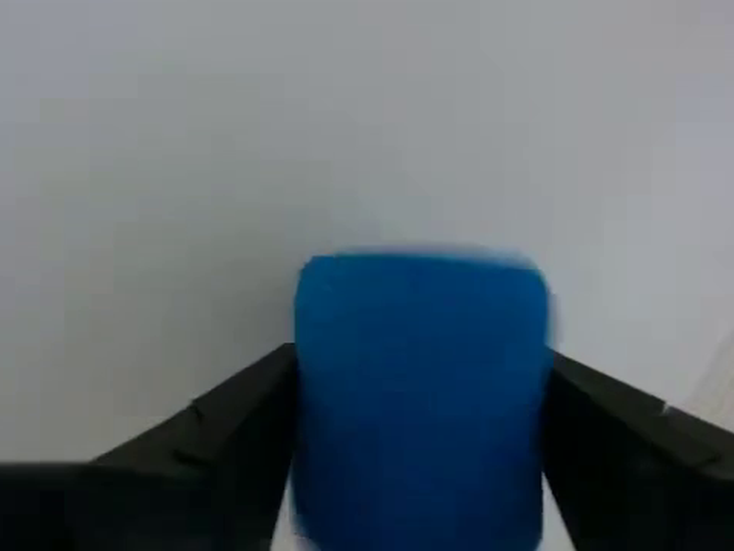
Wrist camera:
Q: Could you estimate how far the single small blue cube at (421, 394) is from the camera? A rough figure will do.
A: about 82 mm
